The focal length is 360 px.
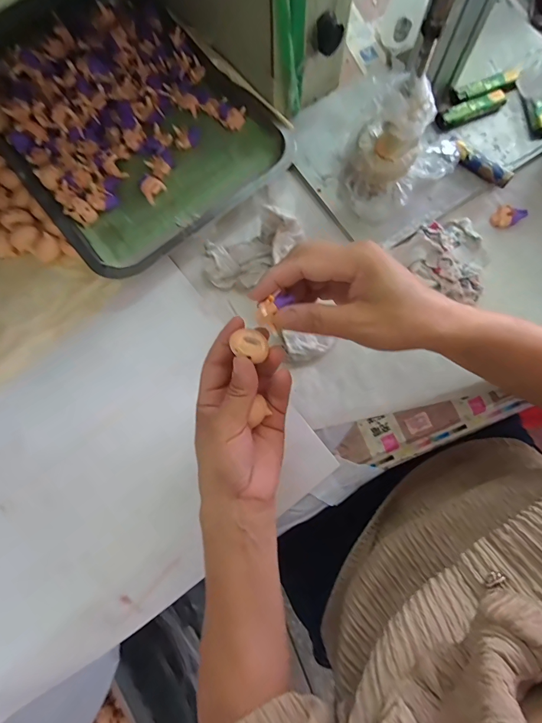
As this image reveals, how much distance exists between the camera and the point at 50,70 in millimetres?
397

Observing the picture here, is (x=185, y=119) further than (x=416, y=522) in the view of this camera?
Yes

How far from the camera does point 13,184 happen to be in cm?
39.8

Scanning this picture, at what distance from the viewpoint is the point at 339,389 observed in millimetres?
365

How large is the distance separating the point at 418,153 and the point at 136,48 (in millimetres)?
355

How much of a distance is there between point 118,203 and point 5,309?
164 millimetres

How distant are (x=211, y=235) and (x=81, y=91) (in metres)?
0.214

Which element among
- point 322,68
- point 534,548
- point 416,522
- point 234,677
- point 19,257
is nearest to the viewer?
point 534,548

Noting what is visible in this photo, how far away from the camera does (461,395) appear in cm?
35.9

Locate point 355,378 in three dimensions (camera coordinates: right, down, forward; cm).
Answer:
(8.6, 1.8, 36.6)

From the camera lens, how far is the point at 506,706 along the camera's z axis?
147 mm

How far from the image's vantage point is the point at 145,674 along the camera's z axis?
0.509m

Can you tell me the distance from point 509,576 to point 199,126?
50.8cm

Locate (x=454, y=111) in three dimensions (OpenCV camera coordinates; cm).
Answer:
(20.8, -28.4, 40.7)

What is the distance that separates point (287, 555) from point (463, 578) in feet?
0.857

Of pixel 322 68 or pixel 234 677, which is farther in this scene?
pixel 322 68

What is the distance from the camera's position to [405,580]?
0.325 metres

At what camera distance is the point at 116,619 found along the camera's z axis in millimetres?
331

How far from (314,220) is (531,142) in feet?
0.859

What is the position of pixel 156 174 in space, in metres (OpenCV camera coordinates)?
(-0.128, -0.209, 0.400)

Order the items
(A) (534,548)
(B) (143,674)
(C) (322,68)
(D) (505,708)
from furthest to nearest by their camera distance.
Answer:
(B) (143,674) → (C) (322,68) → (A) (534,548) → (D) (505,708)

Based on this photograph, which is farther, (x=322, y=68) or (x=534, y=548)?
(x=322, y=68)

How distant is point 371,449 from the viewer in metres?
0.352
